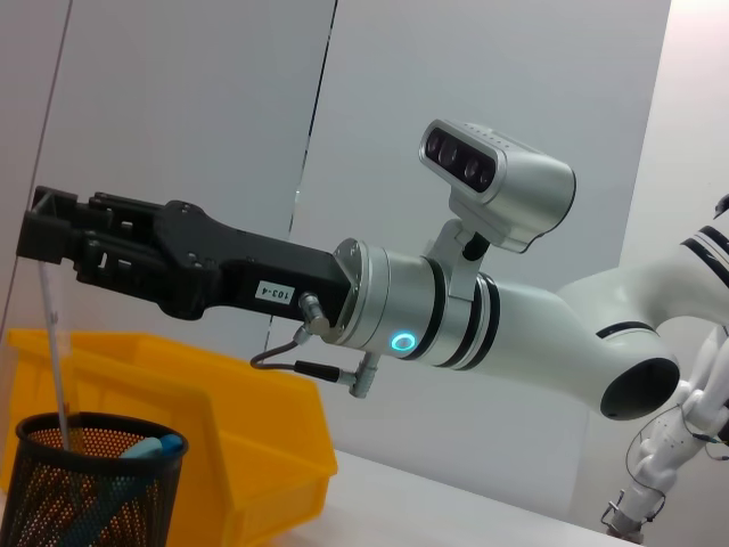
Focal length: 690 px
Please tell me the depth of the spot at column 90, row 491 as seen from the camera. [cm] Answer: Somewhere near 31.6 cm.
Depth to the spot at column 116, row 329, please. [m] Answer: About 0.642 m.
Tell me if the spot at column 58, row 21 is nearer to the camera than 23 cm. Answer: No
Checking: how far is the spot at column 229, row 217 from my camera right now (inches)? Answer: Maybe 30.4 in.
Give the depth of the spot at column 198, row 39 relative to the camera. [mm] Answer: 672 mm, roughly.
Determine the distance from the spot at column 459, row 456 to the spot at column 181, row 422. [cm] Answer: Close to 45.7 cm.
